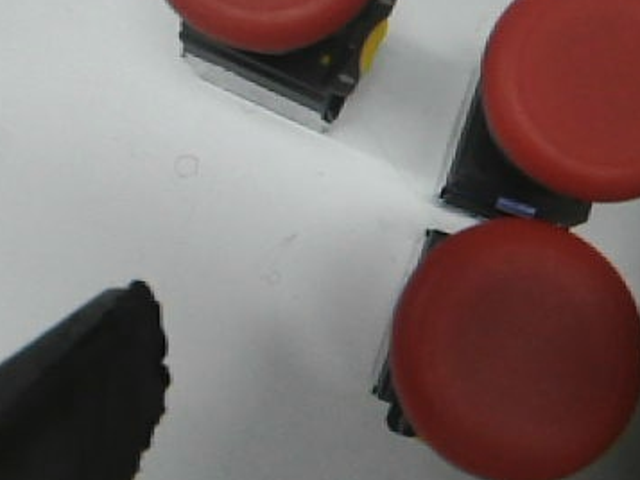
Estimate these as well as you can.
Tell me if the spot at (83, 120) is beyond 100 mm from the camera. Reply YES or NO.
YES
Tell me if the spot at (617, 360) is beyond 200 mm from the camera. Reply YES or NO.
NO
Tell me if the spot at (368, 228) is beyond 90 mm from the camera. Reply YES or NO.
YES
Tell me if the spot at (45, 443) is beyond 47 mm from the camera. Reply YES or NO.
YES
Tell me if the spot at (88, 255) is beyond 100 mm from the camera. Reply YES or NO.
YES
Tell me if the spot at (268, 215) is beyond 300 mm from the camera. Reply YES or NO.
NO
